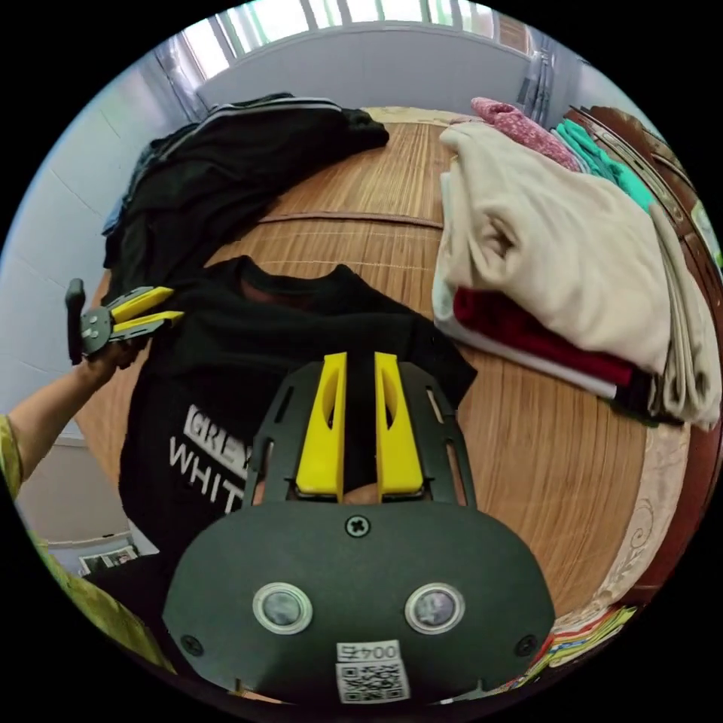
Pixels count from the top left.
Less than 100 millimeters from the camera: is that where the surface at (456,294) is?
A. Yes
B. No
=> B.
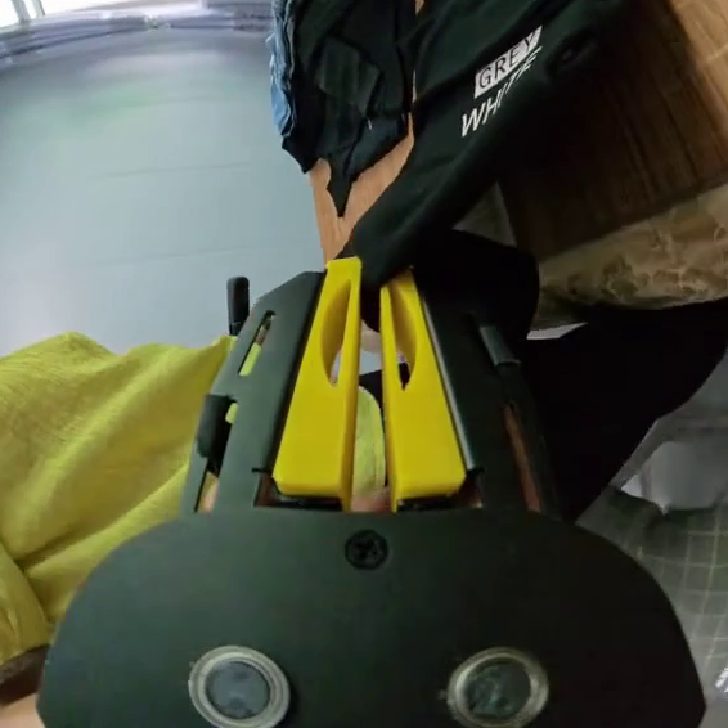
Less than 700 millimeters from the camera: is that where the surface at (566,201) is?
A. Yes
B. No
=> A.
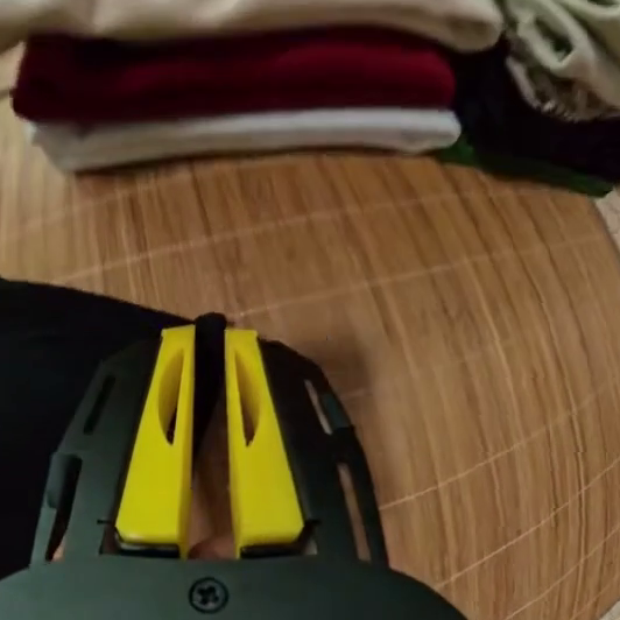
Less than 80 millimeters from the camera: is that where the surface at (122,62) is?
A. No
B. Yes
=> A.
